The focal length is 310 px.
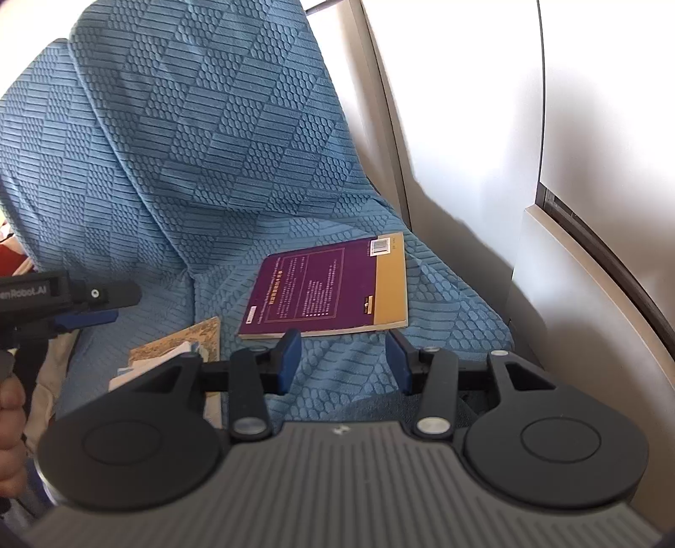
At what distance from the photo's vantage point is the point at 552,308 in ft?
0.938

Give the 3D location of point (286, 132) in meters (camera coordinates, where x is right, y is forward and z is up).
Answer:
(-0.089, 0.454, 0.205)

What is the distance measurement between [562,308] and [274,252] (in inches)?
16.61

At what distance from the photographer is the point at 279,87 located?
41.1 cm

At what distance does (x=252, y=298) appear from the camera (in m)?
0.427

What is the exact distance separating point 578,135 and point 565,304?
0.170m

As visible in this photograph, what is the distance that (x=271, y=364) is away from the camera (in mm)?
90

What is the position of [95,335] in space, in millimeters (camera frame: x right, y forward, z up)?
(-517, 486, -151)

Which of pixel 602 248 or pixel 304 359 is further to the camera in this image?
pixel 304 359

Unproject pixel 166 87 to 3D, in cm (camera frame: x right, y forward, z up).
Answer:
(-25.9, 35.2, 25.8)

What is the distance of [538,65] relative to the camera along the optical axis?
180 millimetres

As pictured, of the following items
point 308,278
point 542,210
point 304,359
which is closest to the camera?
point 542,210

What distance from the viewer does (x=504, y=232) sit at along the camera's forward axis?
1.191 ft

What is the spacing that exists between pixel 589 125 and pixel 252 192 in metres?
0.462

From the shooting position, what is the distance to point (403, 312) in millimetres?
335

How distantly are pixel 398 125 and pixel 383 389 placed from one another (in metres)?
0.457

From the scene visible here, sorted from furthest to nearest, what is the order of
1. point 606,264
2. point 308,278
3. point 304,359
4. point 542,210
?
1. point 308,278
2. point 304,359
3. point 542,210
4. point 606,264

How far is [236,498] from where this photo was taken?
0.122ft

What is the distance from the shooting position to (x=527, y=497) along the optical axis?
33 millimetres

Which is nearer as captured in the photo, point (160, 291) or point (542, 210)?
point (542, 210)

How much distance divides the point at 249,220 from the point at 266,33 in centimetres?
31.1

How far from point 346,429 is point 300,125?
0.474m

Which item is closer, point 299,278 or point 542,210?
point 542,210
